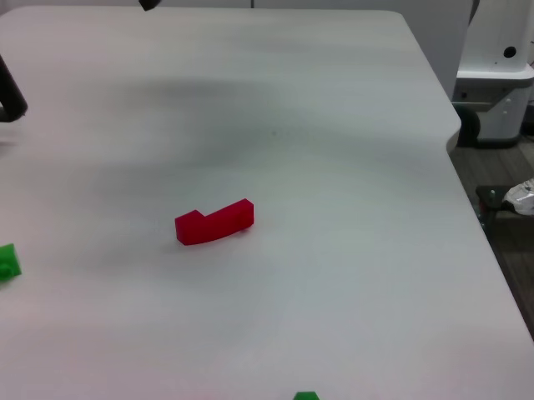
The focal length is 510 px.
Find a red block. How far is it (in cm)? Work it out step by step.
Position in the image: (195, 228)
Edges: (176, 231), (253, 214)
Span in pixels = sqrt((253 - 176)**2 + (231 - 214)**2) = 79 px
Real span ~ 4.8 cm
Distance from the camera = focal length * real span / span in pixels = 510 * 4.8 / 79 = 31.0 cm
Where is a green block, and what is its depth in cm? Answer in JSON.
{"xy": [12, 260], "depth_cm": 27.9}
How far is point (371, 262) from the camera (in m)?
0.291
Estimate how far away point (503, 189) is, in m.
1.575
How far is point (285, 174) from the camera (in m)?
0.373
